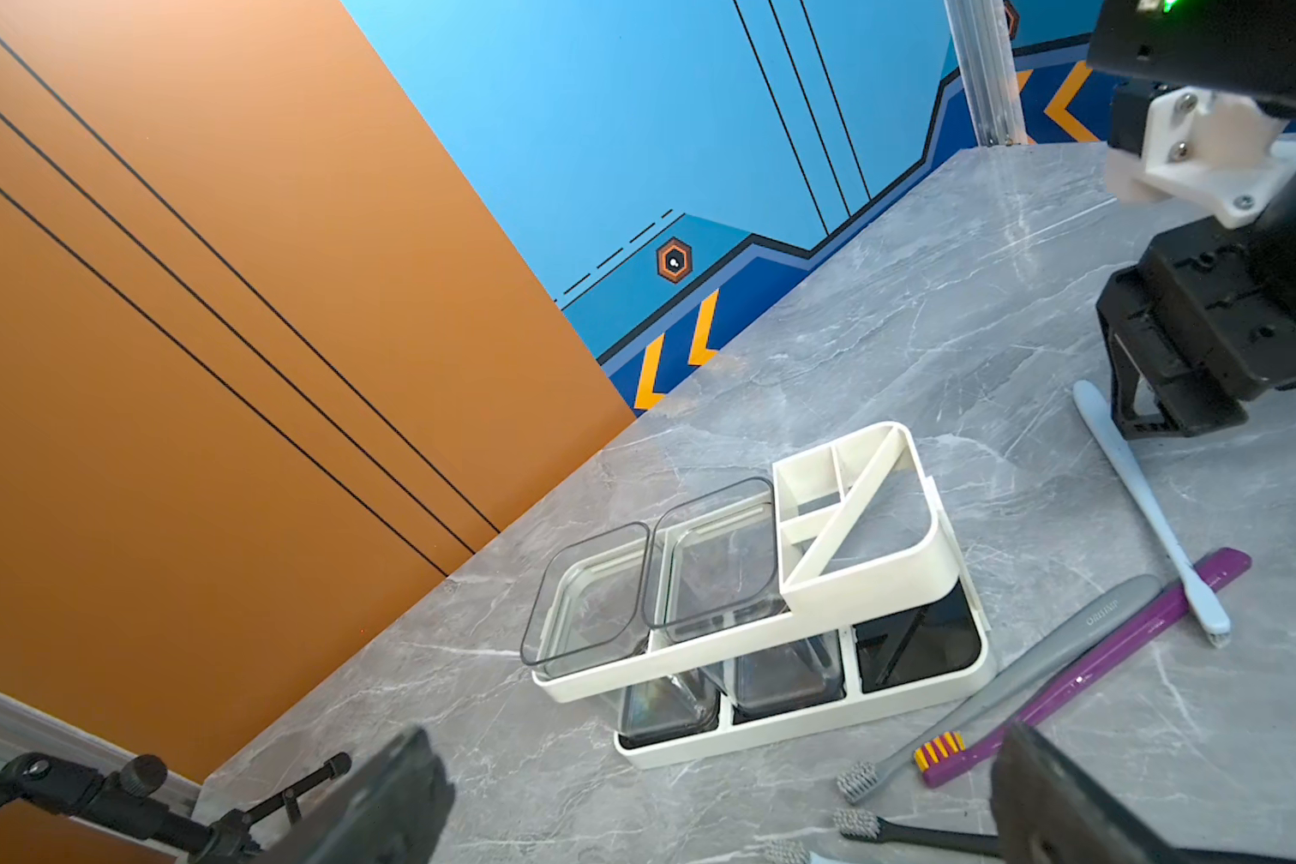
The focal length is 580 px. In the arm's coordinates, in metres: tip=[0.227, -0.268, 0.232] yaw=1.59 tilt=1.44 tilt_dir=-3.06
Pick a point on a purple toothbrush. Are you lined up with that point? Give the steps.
Purple toothbrush: at (1099, 665)
Where the gripper would land if lowered straight down: below the picture
Offset right in the picture ~ 0.098 m
Offset up in the picture ~ 0.111 m
Picture right, in the arm's axes = (cos(yaw), sin(yaw)) = (cos(1.59), sin(1.59)) = (-0.019, 1.000)
Picture up, in the arm's axes = (-sin(yaw), cos(yaw)) = (-1.000, -0.019)
Move = offset right * picture right + offset up * picture up = 0.098 * (-0.019, 1.000) + 0.111 * (-1.000, -0.019) = (-0.113, 0.096) m
Goal = tip + move = (0.227, -0.268) + (-0.113, 0.096) = (0.114, -0.172) m
Length of the move = sqrt((-0.113)**2 + 0.096**2) = 0.148 m
Lined up (within 0.02 m)? 0.148 >= 0.02, so no
